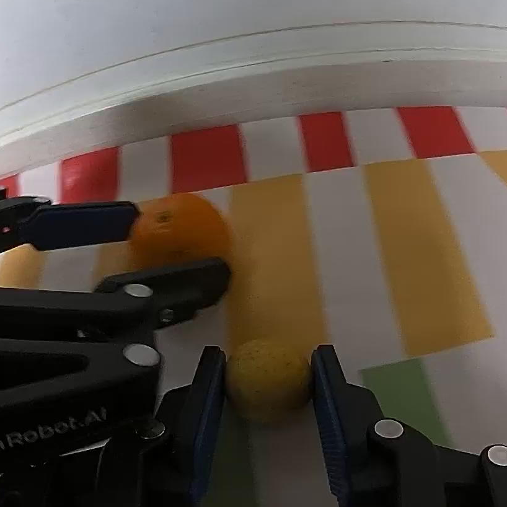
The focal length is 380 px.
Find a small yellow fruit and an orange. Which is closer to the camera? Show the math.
Small yellow fruit: at (267, 380), depth ≈ 10.6 cm
Orange: at (174, 229), depth ≈ 13.9 cm
Comparison: 10.6 < 13.9
Answer: small yellow fruit
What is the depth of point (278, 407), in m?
0.107
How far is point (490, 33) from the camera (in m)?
0.190
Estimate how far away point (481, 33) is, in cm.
19.1
